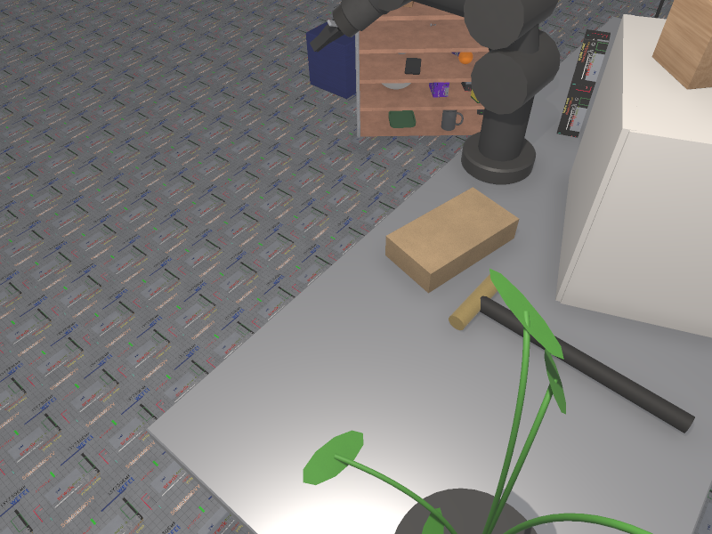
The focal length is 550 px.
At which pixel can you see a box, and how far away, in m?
(583,82), 1.039 m

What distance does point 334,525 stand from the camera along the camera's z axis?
617 mm

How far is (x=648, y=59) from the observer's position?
0.719 metres

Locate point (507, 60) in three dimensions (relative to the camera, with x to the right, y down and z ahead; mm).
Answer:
(239, -324, 862)

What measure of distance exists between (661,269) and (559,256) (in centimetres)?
18.5

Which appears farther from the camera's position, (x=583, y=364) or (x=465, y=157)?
(x=465, y=157)

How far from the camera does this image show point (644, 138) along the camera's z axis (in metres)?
0.607

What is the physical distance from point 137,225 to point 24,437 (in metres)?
0.942

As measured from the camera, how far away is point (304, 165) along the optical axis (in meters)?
2.552

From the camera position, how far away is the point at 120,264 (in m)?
2.141

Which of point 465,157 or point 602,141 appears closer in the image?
point 602,141

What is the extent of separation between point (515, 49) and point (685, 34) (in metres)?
0.263

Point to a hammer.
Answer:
(571, 357)

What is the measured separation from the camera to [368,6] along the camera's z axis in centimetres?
110.1

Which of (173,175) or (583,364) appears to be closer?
(583,364)

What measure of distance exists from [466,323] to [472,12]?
484 millimetres

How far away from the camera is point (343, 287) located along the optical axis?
858 millimetres

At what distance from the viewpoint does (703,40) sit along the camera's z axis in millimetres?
630

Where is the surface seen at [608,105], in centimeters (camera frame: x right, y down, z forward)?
(34.7, -22.2, 75.4)
